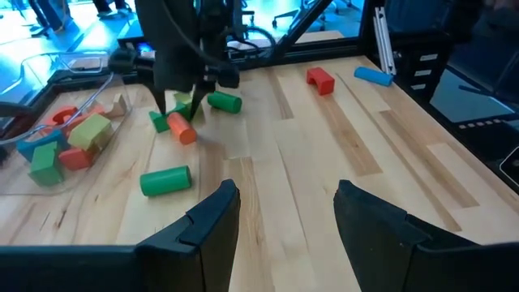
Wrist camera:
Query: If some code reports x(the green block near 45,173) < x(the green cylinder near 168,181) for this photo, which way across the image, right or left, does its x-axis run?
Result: right
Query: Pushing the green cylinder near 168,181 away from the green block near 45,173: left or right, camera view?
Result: right
